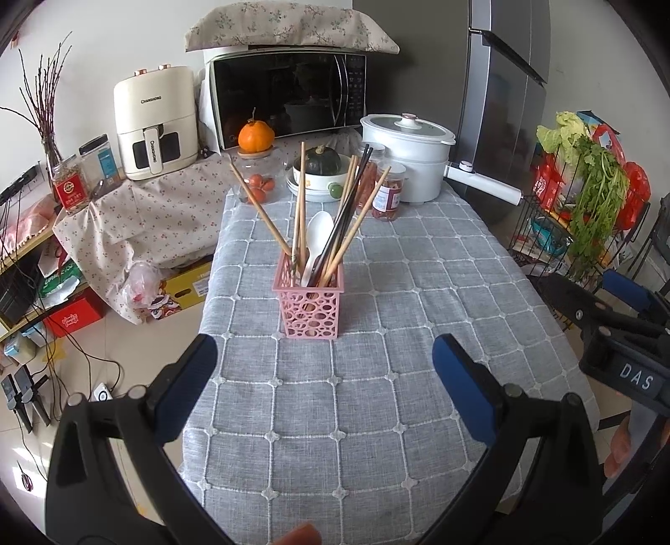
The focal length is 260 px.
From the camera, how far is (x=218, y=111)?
0.499m

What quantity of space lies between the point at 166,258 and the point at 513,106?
1.247m

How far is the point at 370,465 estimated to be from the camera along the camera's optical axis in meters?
0.209

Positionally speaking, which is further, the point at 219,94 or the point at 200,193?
the point at 200,193

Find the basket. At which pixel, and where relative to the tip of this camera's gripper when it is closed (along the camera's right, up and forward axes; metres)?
(308, 303), offset (-0.017, -0.010, 0.160)

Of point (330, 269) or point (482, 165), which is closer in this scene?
point (330, 269)

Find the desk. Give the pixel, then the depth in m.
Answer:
[418,273], 0.428 m

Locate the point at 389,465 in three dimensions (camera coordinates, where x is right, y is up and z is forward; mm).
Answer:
(70, -215, 206)

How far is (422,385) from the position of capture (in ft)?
0.912

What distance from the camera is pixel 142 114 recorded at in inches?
16.88

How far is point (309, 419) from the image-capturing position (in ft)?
0.828

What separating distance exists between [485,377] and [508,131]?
1029 millimetres

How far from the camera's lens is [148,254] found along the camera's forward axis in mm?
594

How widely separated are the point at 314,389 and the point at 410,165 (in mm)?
473

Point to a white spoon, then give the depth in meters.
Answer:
(316,243), 0.313 meters

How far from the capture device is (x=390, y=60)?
689 millimetres

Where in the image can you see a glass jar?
(255, 178)

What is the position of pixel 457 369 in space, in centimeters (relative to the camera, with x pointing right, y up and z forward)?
(5.0, -3.9, 8.2)

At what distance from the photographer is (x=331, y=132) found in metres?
0.742

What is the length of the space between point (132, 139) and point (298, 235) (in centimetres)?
54.4

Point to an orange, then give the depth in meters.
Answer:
(255, 136), 0.482 meters

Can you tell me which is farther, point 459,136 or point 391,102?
point 391,102
